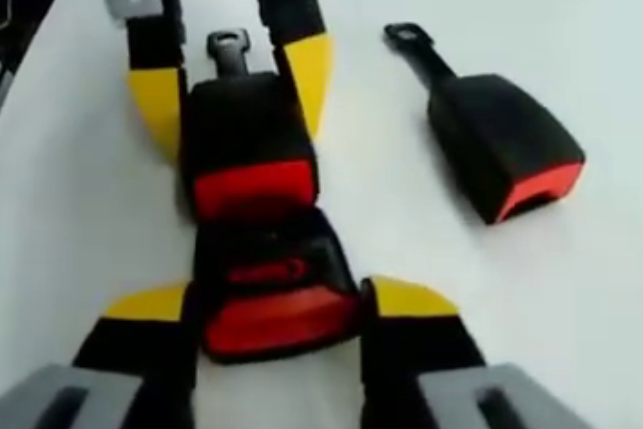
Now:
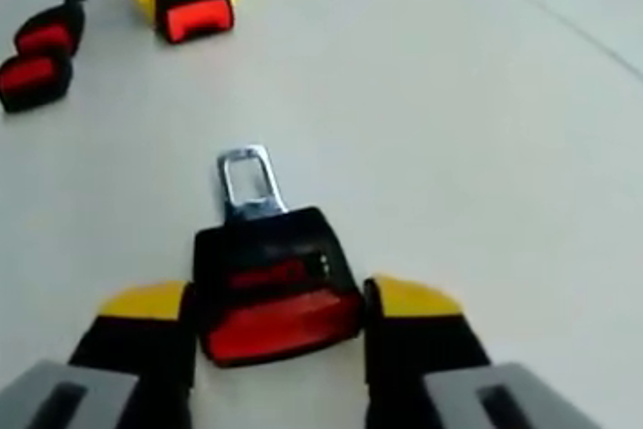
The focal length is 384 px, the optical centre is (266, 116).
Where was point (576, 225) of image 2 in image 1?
out of view
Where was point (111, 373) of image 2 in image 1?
on the gripper
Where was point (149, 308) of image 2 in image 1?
on the gripper
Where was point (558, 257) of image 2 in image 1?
out of view
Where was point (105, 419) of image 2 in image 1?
on the gripper
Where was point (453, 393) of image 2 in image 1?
on the gripper
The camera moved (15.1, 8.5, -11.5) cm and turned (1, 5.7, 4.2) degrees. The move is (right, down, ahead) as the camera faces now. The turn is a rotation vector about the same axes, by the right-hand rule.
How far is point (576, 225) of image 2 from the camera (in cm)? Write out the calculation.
Match in image 1: out of view, so can't triangulate
Estimated depth ≈ 13.1 cm
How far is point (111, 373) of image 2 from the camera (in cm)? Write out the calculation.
Match in image 1: it moves with the camera, so can't triangulate
Estimated depth ≈ 6.0 cm
